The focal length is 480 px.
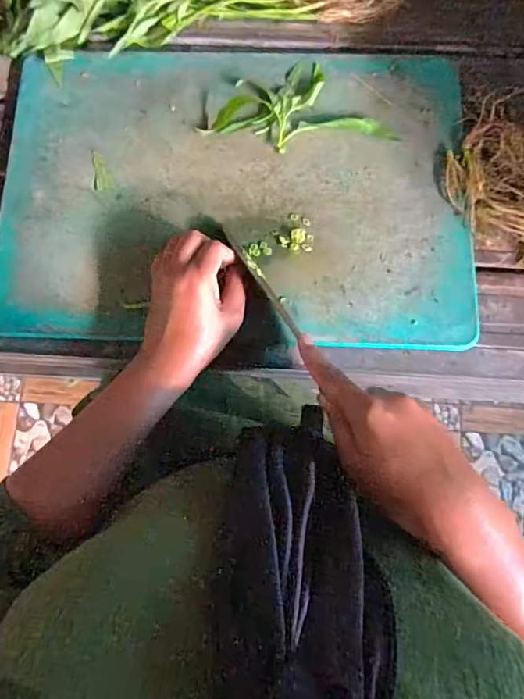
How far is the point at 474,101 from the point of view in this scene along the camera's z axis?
1.522 feet

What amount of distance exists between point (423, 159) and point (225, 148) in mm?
194

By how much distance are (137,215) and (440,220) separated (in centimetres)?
28.7

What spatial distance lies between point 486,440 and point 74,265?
4.130ft

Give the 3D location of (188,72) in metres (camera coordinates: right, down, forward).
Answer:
(-0.075, -0.287, 0.453)

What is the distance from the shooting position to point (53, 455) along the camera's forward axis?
1.195 ft

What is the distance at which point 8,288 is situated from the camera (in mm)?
434

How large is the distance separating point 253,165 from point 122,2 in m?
0.24

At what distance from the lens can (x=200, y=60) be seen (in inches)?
18.03

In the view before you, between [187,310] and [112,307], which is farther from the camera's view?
[112,307]

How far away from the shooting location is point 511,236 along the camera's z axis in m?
0.44

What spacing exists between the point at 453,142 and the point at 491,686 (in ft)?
1.37

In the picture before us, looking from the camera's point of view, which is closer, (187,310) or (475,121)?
(187,310)

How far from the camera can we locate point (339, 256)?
17.19 inches

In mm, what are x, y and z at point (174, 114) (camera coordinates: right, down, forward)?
(-88, -238, 448)

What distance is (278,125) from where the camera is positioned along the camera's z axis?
0.44 meters

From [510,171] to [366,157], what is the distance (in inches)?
5.37

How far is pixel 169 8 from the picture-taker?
449 millimetres

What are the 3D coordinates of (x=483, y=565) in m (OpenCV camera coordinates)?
(0.123, 0.117, 0.293)

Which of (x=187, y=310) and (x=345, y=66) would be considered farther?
(x=345, y=66)

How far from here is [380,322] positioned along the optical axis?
432 millimetres
